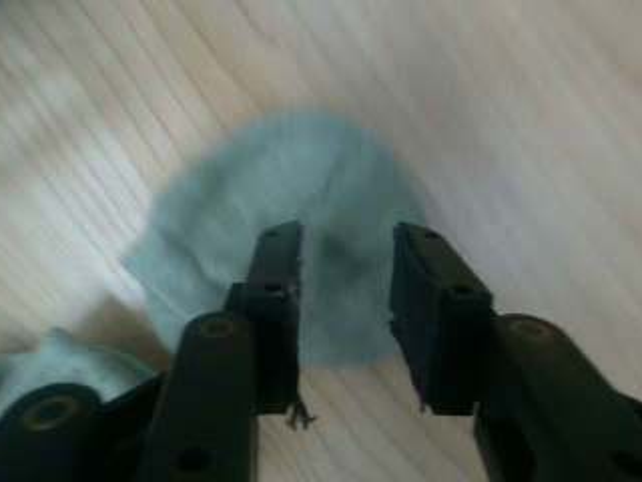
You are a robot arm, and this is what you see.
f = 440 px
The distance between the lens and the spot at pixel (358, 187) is 14.2 centimetres.
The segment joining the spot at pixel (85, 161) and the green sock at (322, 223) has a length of 8.1 centimetres.
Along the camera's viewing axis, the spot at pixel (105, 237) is 14.3 centimetres out.
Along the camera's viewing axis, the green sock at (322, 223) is 14.2 centimetres out.
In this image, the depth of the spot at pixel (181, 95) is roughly 14.3 centimetres.
